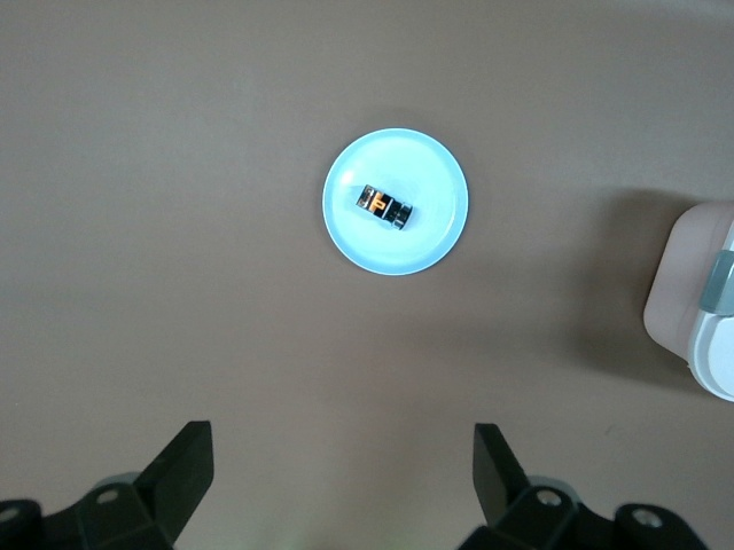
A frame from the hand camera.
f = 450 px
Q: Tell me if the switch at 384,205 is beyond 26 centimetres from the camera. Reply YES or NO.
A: YES
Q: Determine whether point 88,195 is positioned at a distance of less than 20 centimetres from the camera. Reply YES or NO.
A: NO
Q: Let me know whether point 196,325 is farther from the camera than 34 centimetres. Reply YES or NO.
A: YES
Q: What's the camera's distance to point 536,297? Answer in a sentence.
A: In camera coordinates, point 536,297 has a depth of 60.5 centimetres.
